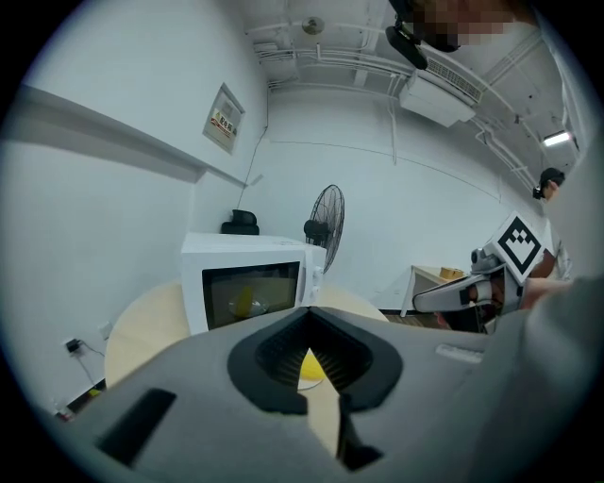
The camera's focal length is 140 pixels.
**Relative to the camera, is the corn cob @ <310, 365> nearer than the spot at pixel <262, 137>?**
Yep

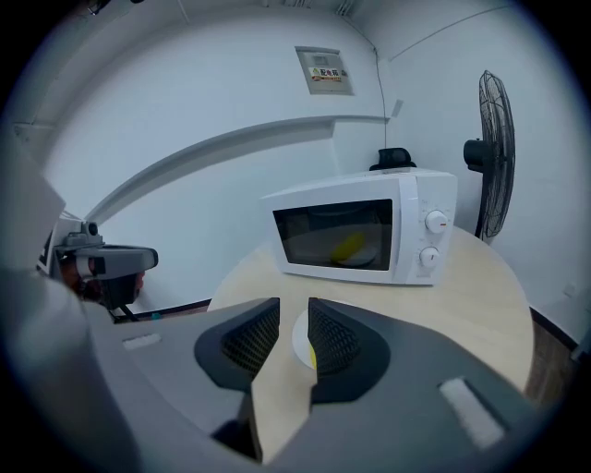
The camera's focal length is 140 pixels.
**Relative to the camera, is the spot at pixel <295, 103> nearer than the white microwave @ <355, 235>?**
Nope

